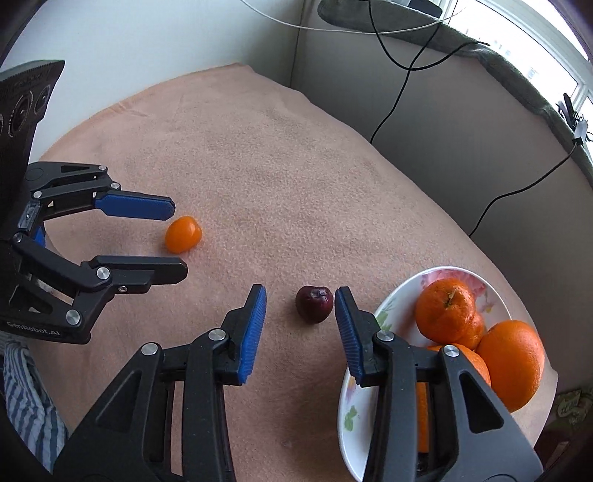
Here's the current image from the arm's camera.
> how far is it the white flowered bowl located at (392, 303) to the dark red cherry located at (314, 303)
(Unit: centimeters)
roughly 4.8 centimeters
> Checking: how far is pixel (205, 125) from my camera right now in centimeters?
roughly 23.0 centimeters
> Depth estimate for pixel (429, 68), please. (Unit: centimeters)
roughly 22.7 centimeters
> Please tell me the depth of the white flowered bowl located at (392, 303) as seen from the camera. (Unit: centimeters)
roughly 12.5 centimeters
